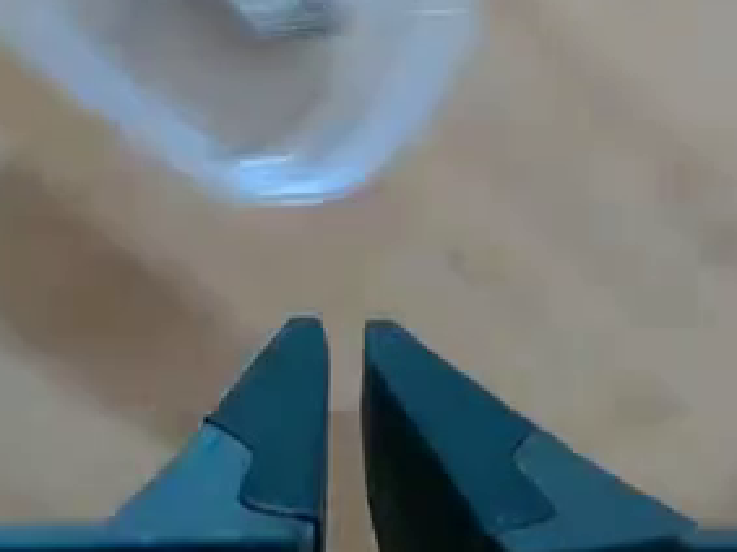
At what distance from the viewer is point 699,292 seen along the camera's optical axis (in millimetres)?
313

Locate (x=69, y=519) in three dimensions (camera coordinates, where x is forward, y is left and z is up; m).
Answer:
(0.237, 0.086, -0.070)

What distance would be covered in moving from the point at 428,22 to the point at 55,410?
16.8cm

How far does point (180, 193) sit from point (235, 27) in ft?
0.178

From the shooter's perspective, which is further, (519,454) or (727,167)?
(727,167)

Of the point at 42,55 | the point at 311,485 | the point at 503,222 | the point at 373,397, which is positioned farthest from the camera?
the point at 503,222

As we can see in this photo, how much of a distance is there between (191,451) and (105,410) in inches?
7.26

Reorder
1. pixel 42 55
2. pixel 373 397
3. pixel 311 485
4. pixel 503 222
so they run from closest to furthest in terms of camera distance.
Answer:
pixel 311 485 → pixel 373 397 → pixel 42 55 → pixel 503 222

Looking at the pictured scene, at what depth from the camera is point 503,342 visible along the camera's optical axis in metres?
0.287

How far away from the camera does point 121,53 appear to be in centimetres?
23.9

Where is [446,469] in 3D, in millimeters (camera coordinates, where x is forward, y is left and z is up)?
(69, -6, -15)

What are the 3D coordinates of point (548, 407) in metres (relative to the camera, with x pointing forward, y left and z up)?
(0.293, -0.059, -0.043)

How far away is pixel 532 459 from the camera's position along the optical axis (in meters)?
0.071

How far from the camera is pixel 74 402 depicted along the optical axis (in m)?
0.238

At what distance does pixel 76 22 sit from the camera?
23.4 centimetres

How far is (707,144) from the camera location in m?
0.313

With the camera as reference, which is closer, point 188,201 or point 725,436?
point 188,201

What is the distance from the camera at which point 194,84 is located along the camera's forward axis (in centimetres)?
24.8

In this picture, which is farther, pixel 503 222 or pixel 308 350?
pixel 503 222

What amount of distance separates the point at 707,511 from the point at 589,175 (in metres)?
0.126

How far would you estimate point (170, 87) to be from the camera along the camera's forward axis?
0.245 m

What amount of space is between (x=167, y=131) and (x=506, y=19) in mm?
121
